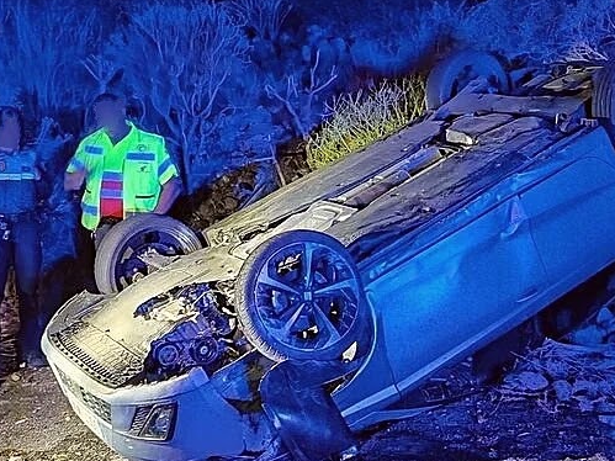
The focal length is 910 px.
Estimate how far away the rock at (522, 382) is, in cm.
571.1
